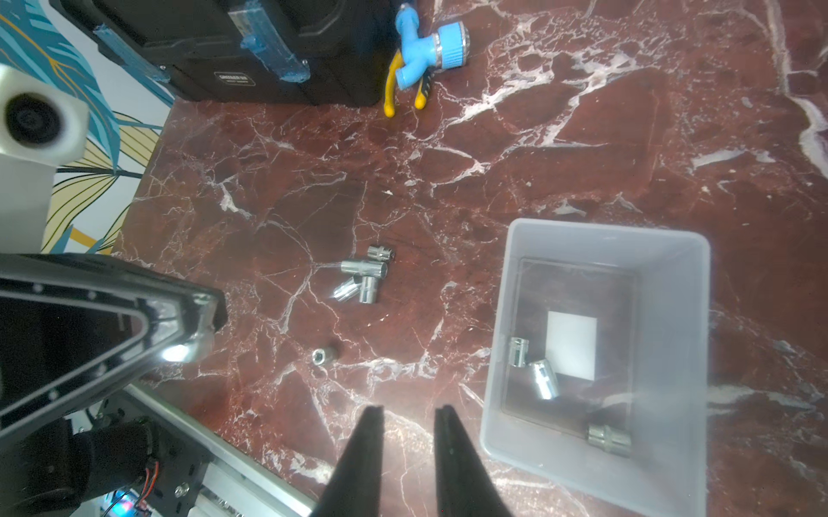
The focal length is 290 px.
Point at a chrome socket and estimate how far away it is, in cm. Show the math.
Position in the image: (366, 268)
Opposite edges: (340, 266), (387, 270)
Size in pixels = √((387 − 340)² + (270 − 266)²) = 47 px
Real size ≈ 5.2 cm
Distance = focal length × real size ÷ size in pixels = 290 × 5.2 ÷ 47 = 32.1 cm
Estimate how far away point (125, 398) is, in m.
0.376
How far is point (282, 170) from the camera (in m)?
0.394
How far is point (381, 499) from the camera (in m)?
0.264
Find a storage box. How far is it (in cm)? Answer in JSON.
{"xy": [625, 277], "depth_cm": 23.6}
